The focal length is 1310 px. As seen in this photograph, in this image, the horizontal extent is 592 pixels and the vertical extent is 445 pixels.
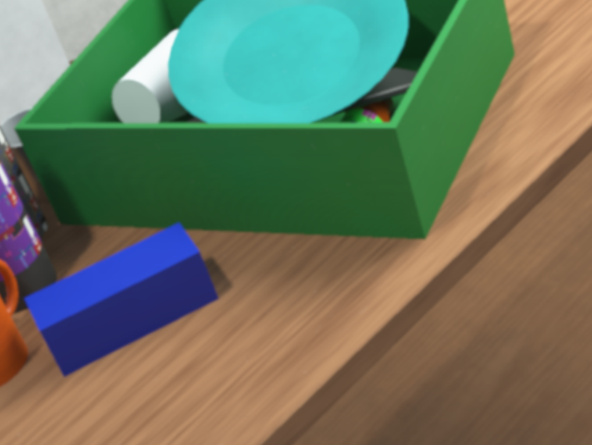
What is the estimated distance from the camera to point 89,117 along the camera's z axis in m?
1.362

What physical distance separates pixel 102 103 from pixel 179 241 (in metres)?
0.285

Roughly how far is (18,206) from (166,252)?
0.158m

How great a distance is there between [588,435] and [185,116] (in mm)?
1062

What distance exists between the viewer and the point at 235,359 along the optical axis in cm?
109.4

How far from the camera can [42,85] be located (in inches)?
104.72

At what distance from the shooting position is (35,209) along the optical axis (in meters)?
1.310

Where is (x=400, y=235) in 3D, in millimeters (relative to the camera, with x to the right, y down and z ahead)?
(93, 12, 1161)

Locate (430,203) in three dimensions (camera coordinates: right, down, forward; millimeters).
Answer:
(119, -17, 1159)

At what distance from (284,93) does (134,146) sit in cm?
15.1

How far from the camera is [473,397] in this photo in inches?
90.97

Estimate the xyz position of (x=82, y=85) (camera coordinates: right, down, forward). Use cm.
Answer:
(-21.9, -14.1, 135.0)

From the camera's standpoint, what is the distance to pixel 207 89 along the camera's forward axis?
4.151 feet

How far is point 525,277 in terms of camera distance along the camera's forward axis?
2527 millimetres

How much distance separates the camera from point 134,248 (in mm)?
1166

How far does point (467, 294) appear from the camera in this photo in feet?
8.316
